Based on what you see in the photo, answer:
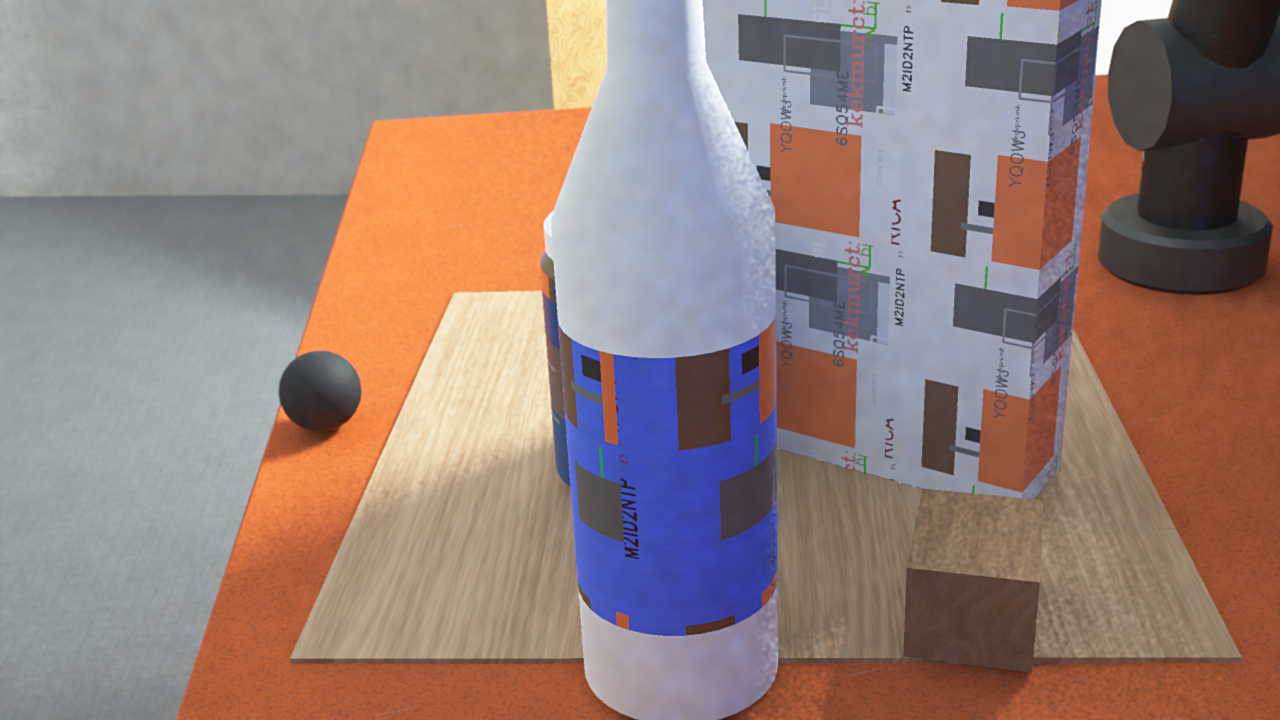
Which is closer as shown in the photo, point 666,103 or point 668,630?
point 666,103

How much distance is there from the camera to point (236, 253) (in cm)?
304.9

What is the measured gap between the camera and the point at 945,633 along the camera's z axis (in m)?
0.558

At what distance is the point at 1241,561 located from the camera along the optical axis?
2.037 feet

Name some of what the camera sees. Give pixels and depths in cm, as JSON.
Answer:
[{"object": "ball", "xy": [320, 391], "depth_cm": 74.3}]

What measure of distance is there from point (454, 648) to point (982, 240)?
27.7cm

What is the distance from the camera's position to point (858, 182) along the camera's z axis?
63.9 centimetres

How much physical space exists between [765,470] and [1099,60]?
2.778 metres

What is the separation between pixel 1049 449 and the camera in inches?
26.46

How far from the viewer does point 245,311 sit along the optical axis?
9.059ft

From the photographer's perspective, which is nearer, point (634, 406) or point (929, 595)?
point (634, 406)

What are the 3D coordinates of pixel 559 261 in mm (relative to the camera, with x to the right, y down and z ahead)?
(-27, -33, 484)

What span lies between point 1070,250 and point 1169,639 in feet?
0.562

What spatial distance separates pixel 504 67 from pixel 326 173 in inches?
19.71

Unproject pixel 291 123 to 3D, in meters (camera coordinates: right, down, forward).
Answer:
(-0.794, -0.539, 3.312)

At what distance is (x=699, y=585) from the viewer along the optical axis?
51.2 centimetres

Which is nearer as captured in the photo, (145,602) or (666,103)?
(666,103)

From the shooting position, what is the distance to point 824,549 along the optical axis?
639 mm
